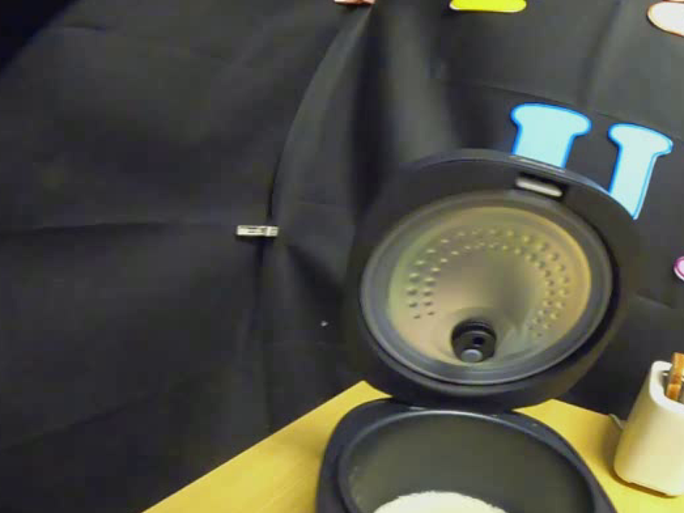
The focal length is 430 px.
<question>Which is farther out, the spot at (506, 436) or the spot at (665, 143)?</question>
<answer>the spot at (665, 143)</answer>
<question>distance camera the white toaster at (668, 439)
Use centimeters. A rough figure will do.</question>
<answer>36 centimetres</answer>
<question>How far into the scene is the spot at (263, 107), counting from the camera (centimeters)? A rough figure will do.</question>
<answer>89 centimetres</answer>
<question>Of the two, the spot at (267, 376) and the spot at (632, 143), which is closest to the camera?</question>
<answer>the spot at (632, 143)</answer>
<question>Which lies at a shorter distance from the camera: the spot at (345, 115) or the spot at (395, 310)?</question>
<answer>the spot at (395, 310)</answer>
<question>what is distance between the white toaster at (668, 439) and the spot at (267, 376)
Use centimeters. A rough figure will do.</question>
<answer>86 centimetres</answer>
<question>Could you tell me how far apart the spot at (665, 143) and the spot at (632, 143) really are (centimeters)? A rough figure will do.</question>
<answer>7 centimetres</answer>
